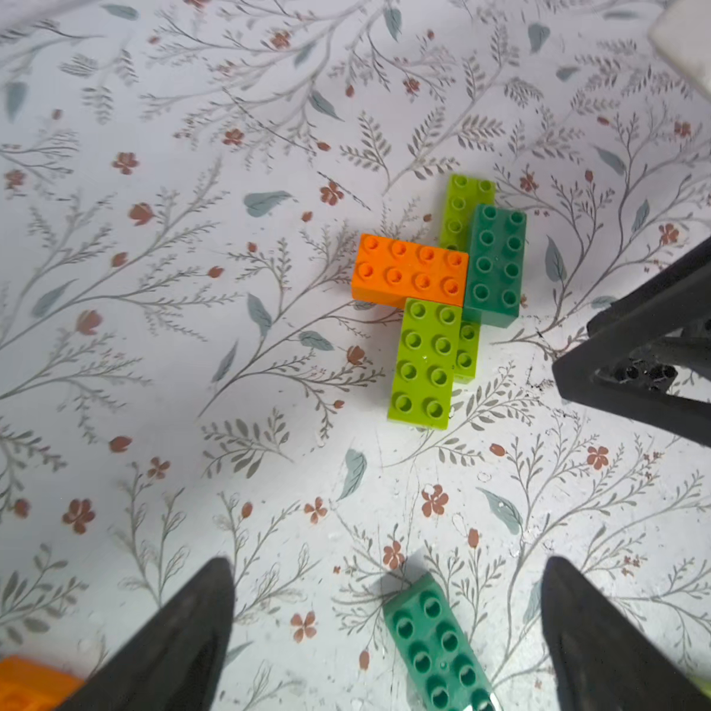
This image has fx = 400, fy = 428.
<question>Is the pinwheel beyond where the jaws end up after a 30 cm advance along their pointing direction?</question>
<answer>No.</answer>
<question>Which way must you shift to be aligned with the pinwheel: left or right? Answer in a sentence.</question>
<answer>The side of the gripper that the pinwheel is on is the right.</answer>
<question>Estimate the vertical offset, in the gripper's frame, from the end-effector axis to the pinwheel. Answer in a sentence.</question>
<answer>In end-effector coordinates, the vertical delta from the gripper's pointing axis to the pinwheel is 1.1 cm up.</answer>
